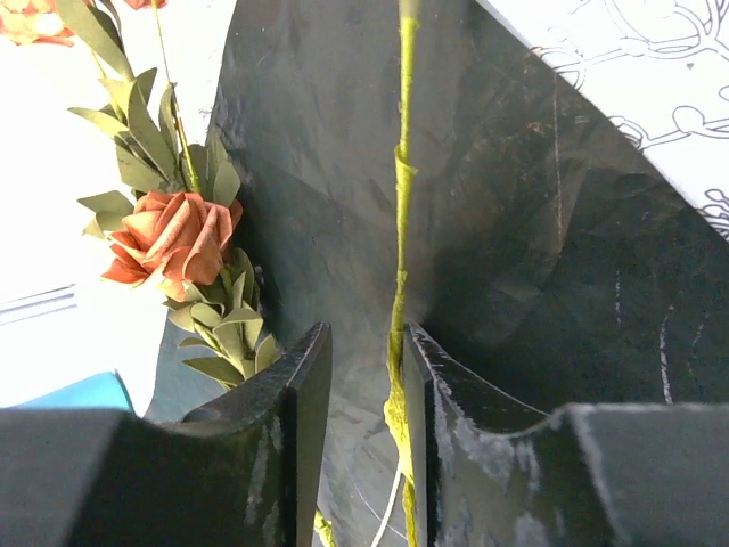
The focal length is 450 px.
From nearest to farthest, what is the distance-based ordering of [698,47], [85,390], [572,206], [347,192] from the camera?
1. [698,47]
2. [572,206]
3. [347,192]
4. [85,390]

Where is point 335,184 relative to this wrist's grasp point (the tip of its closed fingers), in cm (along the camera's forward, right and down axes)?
(1.0, -1.0, -5.3)

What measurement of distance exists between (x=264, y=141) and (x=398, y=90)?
7.8cm

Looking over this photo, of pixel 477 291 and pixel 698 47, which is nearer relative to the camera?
pixel 698 47

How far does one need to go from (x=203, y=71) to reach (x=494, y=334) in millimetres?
183

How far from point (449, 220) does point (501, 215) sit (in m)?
0.017

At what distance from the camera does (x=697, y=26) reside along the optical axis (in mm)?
76

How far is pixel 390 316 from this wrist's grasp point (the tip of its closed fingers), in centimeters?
1.3

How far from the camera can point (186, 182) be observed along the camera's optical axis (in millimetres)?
199

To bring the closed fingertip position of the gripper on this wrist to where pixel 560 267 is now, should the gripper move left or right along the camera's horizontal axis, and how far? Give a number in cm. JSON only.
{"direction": "right", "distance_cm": 4.7}

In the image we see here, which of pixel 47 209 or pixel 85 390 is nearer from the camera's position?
pixel 47 209

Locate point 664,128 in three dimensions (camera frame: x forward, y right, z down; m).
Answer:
(0.083, 0.056, -0.028)

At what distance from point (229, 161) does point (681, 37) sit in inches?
7.09

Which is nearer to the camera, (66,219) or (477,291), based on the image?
(477,291)

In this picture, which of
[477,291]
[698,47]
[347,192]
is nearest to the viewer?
[698,47]

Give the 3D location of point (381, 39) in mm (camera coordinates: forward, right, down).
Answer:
(127, 3, -69)

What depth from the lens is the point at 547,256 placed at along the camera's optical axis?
0.350ft

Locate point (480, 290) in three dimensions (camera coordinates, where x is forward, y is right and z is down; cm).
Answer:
(12.4, 3.1, 0.3)

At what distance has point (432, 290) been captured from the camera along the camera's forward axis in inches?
5.40

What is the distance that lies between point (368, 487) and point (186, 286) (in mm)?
115

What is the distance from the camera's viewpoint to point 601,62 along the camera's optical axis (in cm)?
8.8

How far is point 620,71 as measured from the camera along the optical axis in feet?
0.284

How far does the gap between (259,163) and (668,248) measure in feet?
0.513

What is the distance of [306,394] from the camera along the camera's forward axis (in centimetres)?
9.1

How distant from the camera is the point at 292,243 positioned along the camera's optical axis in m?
0.189

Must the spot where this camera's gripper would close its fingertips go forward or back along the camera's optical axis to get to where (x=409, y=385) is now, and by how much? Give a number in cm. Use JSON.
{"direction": "back", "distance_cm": 3.0}

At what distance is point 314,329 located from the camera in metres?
0.136
